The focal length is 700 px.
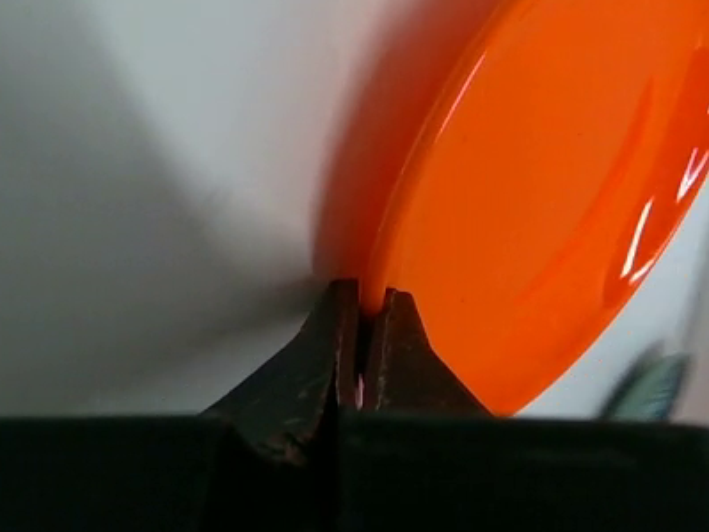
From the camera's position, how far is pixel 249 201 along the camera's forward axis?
0.120m

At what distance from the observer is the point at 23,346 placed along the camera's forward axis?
0.101 meters

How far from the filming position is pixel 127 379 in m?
0.119

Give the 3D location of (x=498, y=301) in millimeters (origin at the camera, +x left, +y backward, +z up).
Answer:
(-42, -200, -10)

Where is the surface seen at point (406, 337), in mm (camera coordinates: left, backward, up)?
(-8, -109, -11)

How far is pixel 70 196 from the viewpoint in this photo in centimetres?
9.5

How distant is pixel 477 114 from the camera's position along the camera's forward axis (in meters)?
0.148

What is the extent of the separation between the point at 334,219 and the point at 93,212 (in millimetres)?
52

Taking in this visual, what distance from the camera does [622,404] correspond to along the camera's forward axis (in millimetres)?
410

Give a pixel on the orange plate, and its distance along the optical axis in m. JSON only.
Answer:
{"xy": [578, 127], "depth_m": 0.183}

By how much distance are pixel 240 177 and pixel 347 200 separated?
0.029 meters

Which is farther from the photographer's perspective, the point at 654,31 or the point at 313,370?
the point at 654,31

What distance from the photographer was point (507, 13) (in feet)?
0.424

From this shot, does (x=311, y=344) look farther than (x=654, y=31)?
No

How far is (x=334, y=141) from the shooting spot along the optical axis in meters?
0.129

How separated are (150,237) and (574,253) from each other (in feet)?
0.494

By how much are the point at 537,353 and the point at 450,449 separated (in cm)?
19.9
